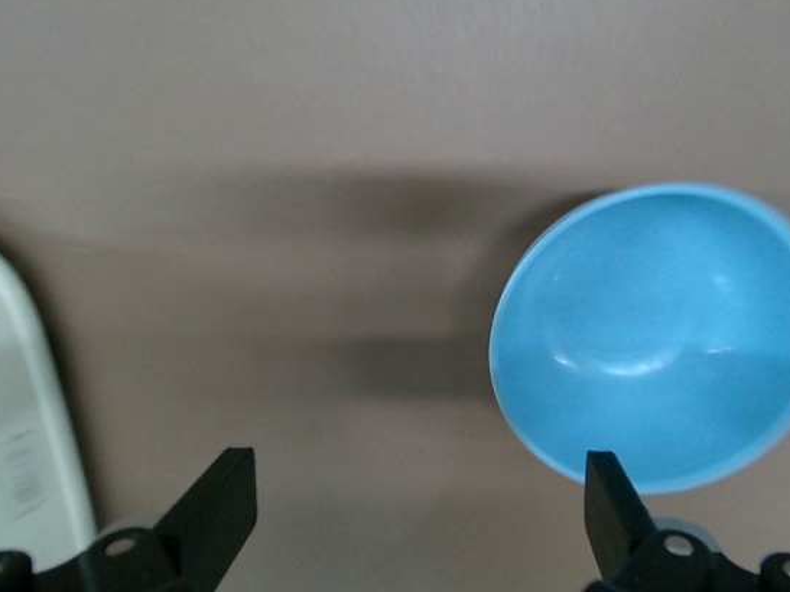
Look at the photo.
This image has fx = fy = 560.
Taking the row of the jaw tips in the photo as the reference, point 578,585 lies below it.
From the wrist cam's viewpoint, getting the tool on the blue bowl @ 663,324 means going up.
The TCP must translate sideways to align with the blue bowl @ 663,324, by 11 cm to the right.
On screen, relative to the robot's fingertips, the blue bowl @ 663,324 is higher.
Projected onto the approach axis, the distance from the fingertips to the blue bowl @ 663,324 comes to 10 cm.
